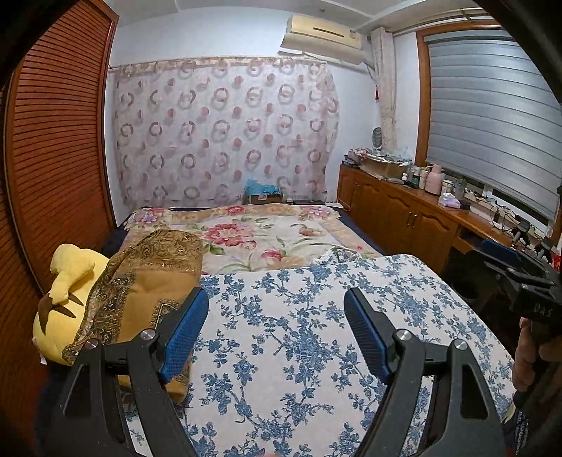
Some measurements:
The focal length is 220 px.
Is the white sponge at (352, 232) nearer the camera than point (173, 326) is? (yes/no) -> I'd need a view that shows the white sponge, and this one doesn't.
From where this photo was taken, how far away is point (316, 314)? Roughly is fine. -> From where the picture was taken, point (316, 314) is about 0.33 meters away.
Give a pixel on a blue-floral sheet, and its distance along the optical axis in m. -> (299, 334), 0.30 meters
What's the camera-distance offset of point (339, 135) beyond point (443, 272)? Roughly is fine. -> The extra depth of point (339, 135) over point (443, 272) is 0.97 meters.
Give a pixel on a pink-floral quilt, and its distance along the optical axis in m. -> (267, 239), 1.11 meters
